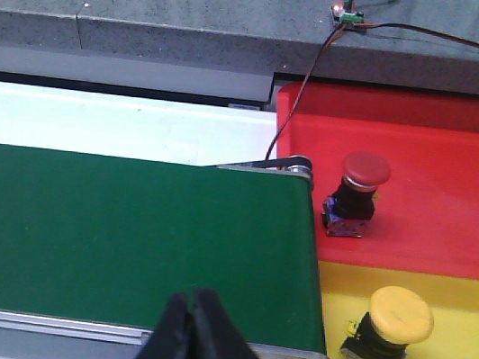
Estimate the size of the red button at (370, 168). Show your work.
Actual size ≈ 3.7 cm
Opposite edges: (343, 168), (390, 168)
Size in the image = 390 - 343 = 47 px
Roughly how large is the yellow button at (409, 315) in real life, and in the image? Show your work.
Actual size ≈ 3.7 cm
Opposite edges: (370, 315), (432, 315)
Size in the image = 432 - 370 = 62 px
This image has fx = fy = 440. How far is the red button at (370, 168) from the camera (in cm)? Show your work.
Distance = focal length × actual size / size in the image = 440 × 3.7 / 47 = 34.6 cm
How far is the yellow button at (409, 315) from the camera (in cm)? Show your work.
Distance = focal length × actual size / size in the image = 440 × 3.7 / 62 = 26.3 cm
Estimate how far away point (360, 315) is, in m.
0.355
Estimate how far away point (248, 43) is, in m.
0.471
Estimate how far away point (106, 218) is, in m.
0.324
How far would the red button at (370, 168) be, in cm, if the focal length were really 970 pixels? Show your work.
Distance = focal length × actual size / size in the image = 970 × 3.7 / 47 = 76.4 cm
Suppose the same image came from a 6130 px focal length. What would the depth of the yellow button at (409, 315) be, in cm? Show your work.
Distance = focal length × actual size / size in the image = 6130 × 3.7 / 62 = 365.8 cm
